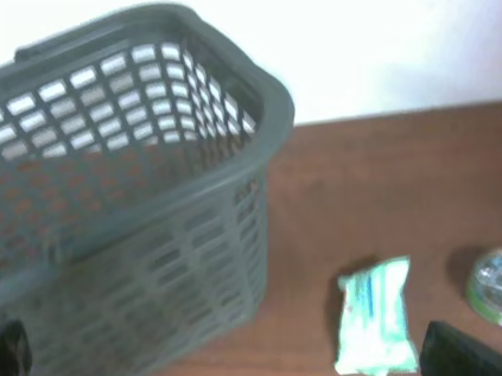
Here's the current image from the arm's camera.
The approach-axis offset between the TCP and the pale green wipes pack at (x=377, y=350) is 203 mm.
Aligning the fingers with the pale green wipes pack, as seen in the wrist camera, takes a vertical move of 213 mm down.
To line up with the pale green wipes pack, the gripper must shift right.
